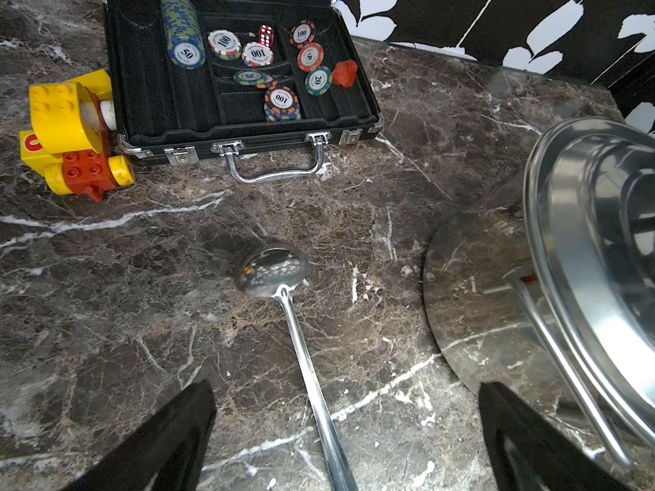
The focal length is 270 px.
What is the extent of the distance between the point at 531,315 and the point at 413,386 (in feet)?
0.584

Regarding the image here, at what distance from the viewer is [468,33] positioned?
0.489m

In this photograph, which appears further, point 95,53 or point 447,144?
point 447,144

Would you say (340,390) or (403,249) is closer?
(340,390)

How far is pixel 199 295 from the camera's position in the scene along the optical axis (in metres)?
0.280

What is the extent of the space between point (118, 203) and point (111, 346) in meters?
0.129

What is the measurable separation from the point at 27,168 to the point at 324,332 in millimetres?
325

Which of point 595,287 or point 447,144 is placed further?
point 447,144

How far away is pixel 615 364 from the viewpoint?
15.2cm

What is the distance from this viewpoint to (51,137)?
0.237m

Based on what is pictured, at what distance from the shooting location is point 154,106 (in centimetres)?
31.1

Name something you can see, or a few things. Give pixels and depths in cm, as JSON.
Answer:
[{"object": "handle", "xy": [321, 408], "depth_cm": 26.0}, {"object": "open black case", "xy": [235, 110], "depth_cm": 34.1}]

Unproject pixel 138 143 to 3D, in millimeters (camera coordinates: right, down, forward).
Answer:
(-182, -94, 277)

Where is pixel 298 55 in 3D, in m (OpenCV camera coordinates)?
(-0.039, -0.251, 0.385)

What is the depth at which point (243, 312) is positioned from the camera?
283 millimetres

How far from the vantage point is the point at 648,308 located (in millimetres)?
163

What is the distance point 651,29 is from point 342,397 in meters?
0.869

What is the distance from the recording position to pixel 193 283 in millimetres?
282
